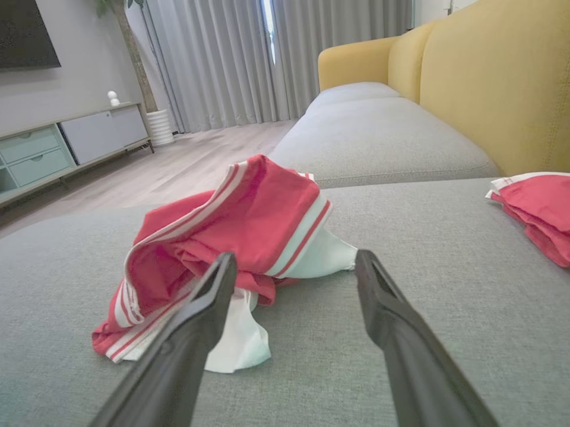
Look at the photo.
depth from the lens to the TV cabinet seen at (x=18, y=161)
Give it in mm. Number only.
1793

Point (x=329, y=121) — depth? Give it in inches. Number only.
40.4

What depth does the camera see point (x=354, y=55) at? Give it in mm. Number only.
2529

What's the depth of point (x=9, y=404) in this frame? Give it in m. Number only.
0.198

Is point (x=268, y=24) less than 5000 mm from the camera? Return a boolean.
True

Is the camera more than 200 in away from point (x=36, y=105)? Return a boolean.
False

